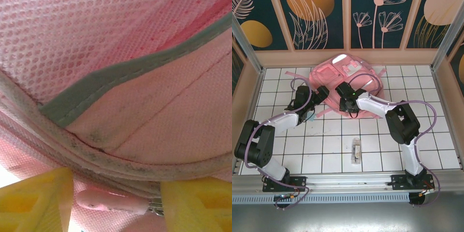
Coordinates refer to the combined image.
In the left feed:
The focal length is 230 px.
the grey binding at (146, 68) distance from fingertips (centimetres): 4.7
